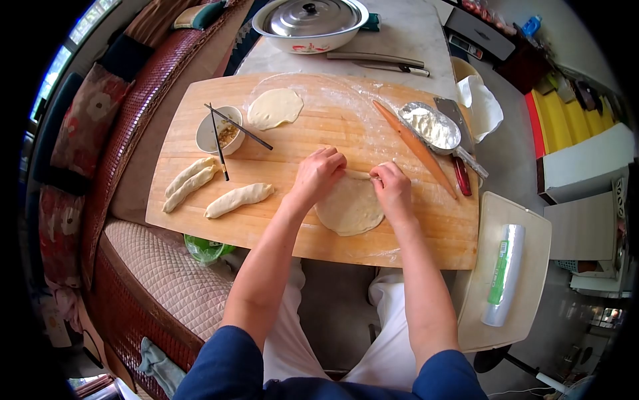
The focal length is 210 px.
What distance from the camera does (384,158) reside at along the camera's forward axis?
18.01 inches

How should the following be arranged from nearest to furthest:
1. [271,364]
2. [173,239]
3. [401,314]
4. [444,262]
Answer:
[271,364]
[401,314]
[444,262]
[173,239]

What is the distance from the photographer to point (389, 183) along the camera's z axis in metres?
0.360

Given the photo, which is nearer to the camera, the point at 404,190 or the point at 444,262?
the point at 404,190

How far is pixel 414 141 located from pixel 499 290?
0.476m

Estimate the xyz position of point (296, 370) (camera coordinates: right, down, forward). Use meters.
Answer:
(-0.073, 0.343, 0.331)

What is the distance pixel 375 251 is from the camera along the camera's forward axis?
42.7cm

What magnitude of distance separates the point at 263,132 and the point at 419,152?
15.03 inches

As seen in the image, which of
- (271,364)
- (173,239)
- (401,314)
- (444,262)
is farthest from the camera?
(173,239)

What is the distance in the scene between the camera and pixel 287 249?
0.350 metres

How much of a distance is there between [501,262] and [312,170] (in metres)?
0.568

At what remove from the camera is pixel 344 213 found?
430mm

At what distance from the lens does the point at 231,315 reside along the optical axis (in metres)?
0.257

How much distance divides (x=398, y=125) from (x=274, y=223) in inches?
13.97

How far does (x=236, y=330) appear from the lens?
22.3 centimetres

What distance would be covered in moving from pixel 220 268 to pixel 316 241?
519 mm

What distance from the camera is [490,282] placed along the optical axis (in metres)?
0.449

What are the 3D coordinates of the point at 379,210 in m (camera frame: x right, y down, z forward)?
(0.104, 0.004, 0.436)

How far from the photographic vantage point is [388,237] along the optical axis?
0.435m

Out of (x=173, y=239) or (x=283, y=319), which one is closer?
(x=283, y=319)

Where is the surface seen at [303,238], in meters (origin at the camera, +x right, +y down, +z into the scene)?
(-0.059, 0.061, 0.431)

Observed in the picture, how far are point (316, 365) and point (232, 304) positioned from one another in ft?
0.883
